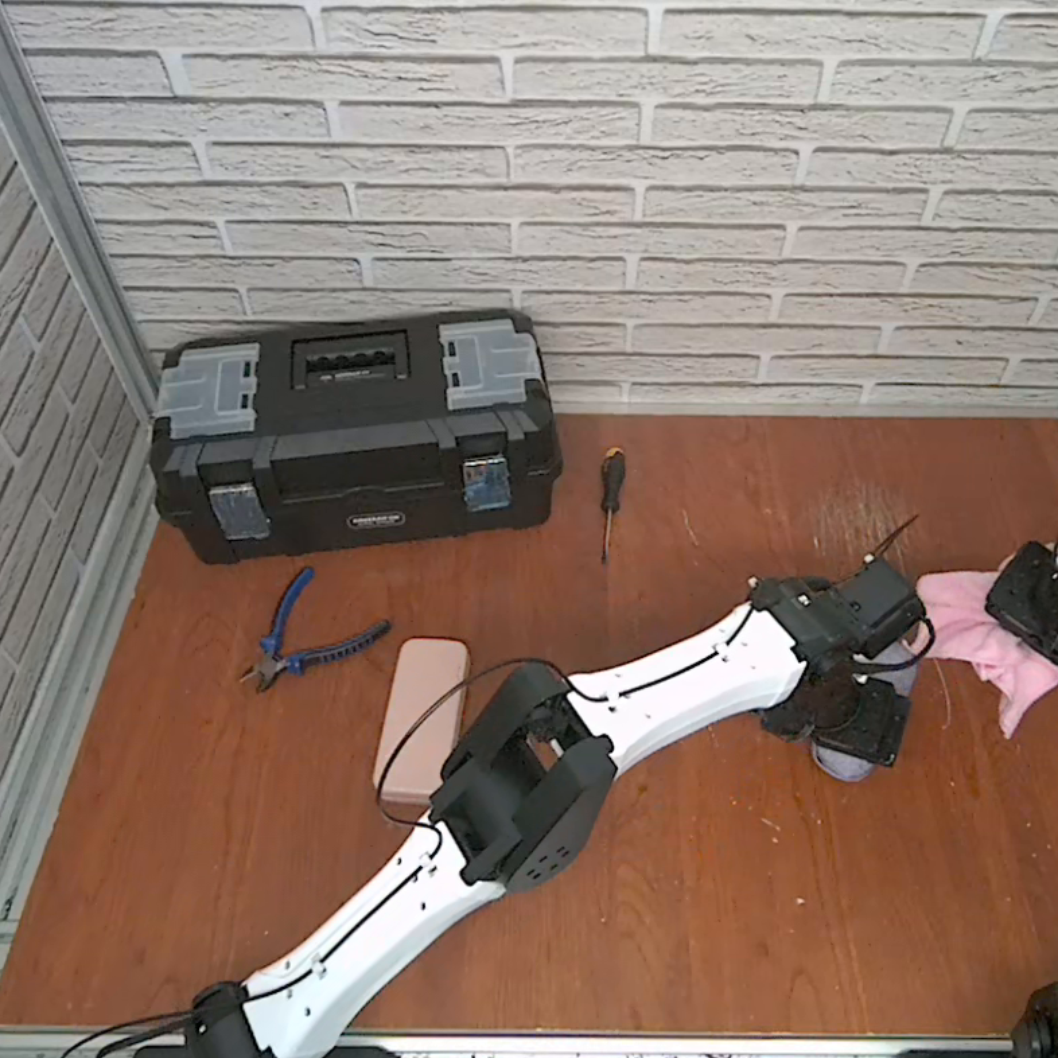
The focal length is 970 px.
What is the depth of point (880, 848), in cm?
89.2
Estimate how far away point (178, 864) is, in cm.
87.4
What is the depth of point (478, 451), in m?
1.000
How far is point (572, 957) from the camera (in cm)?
82.6
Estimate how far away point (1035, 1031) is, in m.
0.678
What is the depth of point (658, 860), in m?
0.878
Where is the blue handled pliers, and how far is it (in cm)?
(273, 661), 98.4 cm
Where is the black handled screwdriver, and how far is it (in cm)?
(610, 479), 114.2 cm
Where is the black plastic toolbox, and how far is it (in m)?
(434, 427), 0.974 m
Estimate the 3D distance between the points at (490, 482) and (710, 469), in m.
0.303
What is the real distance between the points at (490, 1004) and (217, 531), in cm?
52.7
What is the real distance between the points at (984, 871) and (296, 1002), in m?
0.599
